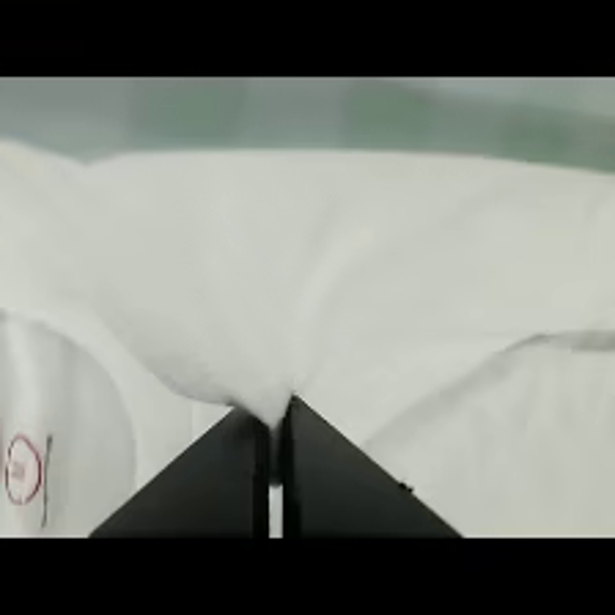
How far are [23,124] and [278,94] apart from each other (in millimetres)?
85

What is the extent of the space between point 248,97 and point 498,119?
0.111 meters

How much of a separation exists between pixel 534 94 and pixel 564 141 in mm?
28

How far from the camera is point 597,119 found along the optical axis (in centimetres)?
29.5

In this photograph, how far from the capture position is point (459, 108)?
26.3 centimetres

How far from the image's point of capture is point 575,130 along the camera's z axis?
291 millimetres

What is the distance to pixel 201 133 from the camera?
0.734 feet

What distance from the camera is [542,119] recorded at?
0.925 ft

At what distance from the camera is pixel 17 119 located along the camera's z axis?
19.9 cm

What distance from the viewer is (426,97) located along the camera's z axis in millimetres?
256

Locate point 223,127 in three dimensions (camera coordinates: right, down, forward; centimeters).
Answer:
(-2.2, -6.6, 22.7)

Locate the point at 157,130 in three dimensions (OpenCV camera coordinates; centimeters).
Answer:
(-4.2, -6.2, 21.7)

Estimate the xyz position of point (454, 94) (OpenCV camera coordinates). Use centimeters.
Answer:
(6.6, -8.8, 26.0)

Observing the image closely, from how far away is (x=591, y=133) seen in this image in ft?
0.970

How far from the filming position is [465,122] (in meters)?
0.266

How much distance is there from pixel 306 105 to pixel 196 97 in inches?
1.61

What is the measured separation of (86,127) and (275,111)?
6.5cm
